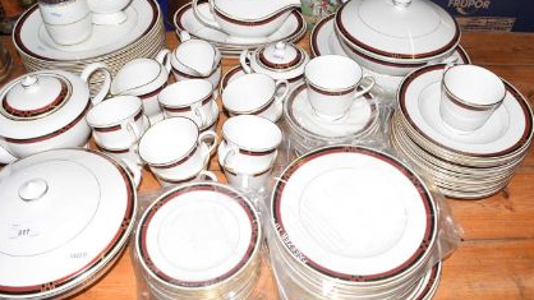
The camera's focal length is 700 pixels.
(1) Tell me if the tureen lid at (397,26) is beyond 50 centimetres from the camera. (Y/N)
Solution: Y.
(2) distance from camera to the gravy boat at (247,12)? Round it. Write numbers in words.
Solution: One hundred thirty-one centimetres.
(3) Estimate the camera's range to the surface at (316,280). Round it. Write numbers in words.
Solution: Ninety-six centimetres.
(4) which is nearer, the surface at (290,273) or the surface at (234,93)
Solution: The surface at (290,273).
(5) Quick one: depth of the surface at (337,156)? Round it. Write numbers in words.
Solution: One hundred nine centimetres.
